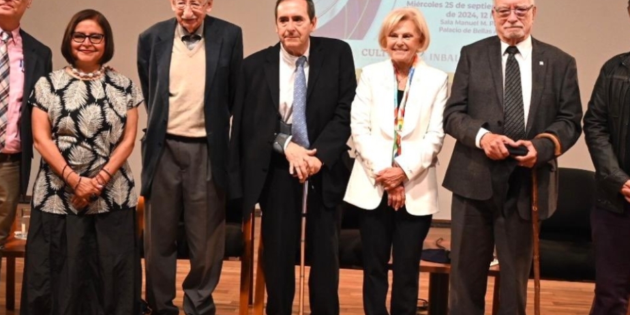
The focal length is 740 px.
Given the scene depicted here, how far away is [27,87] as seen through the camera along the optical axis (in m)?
3.20

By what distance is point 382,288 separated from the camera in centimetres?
330

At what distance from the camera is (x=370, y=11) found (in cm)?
622

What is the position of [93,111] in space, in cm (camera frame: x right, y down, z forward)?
(-93, -19, 312)

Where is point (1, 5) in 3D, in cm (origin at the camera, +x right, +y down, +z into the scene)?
(-131, -64, 312)

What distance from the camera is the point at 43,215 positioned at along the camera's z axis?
3.12 meters

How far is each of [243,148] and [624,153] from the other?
65.1 inches

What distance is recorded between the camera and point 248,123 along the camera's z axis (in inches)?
133

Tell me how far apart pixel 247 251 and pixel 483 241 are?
122 centimetres

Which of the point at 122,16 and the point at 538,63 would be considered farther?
the point at 122,16

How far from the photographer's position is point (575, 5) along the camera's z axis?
6.26 metres

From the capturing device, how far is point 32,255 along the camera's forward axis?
3129 mm

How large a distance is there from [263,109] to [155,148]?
539mm

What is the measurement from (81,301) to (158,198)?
0.59 metres

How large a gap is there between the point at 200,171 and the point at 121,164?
397mm

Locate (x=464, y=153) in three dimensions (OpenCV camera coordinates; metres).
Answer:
(0.64, -0.02, 3.19)

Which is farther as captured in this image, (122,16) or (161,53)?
(122,16)

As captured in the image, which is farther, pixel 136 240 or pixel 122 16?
pixel 122 16

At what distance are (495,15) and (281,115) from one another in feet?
3.39

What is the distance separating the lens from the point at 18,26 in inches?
129

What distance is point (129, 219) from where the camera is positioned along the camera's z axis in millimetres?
3245
